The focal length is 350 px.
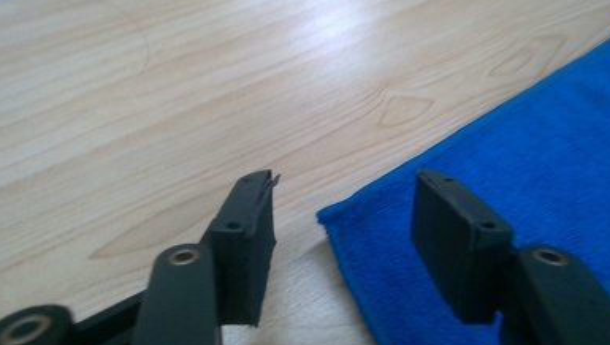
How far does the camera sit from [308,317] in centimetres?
11.3

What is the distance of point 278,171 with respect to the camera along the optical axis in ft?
0.467

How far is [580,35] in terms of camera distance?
0.633 feet

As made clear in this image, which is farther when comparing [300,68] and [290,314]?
[300,68]

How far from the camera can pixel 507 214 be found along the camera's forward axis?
13.2cm

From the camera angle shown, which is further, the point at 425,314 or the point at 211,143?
the point at 211,143

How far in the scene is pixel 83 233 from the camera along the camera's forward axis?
0.127 m

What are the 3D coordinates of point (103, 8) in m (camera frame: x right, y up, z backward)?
(-0.115, 0.094, -0.197)

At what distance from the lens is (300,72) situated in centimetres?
17.3

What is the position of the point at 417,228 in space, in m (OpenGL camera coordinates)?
(0.031, -0.016, -0.094)

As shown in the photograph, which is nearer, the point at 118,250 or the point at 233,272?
the point at 233,272

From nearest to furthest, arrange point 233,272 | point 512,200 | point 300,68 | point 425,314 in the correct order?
point 233,272
point 425,314
point 512,200
point 300,68

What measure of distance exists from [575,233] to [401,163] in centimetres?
7.0

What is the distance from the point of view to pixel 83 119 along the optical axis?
0.155 metres

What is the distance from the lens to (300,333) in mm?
111

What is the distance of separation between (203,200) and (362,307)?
0.234 ft

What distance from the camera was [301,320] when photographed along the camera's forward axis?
113 millimetres

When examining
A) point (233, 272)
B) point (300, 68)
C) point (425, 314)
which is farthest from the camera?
point (300, 68)

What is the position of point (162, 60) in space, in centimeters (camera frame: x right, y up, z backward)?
(-7.2, 5.7, -17.6)

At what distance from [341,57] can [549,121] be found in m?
0.103

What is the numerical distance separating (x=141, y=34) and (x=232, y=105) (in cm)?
7.4

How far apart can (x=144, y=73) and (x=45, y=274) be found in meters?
0.100

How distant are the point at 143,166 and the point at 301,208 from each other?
6.8cm
